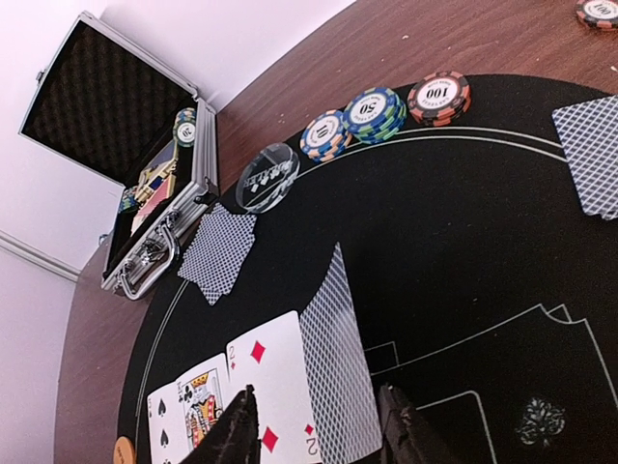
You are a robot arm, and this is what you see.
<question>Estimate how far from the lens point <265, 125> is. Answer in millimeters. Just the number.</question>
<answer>316</answer>
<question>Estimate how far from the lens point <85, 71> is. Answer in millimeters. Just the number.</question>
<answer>321</answer>
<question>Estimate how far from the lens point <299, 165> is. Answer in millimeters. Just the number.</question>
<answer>241</answer>
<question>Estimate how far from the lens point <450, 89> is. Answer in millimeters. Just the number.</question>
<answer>168</answer>
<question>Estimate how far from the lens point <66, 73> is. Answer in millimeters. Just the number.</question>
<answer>310</answer>
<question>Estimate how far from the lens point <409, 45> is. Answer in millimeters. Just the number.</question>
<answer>231</answer>
